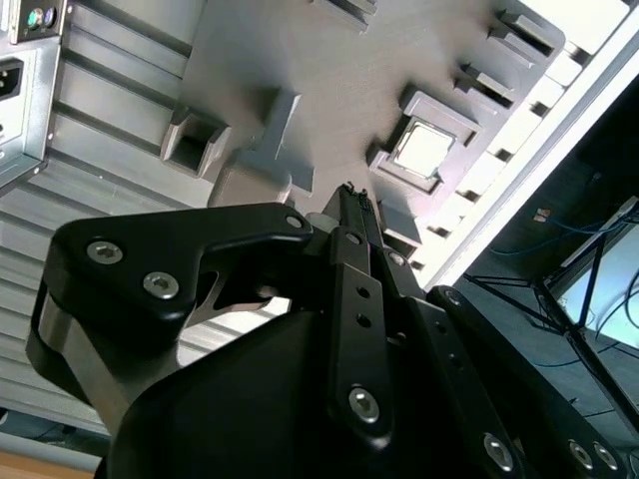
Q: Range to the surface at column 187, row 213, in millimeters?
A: 98 mm
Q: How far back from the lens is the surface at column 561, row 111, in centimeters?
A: 28.7 cm
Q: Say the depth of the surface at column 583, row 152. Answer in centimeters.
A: 119.2 cm
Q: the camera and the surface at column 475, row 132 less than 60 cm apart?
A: Yes
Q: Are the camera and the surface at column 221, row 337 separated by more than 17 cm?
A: Yes
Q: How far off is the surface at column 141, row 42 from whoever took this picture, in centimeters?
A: 26.5 cm
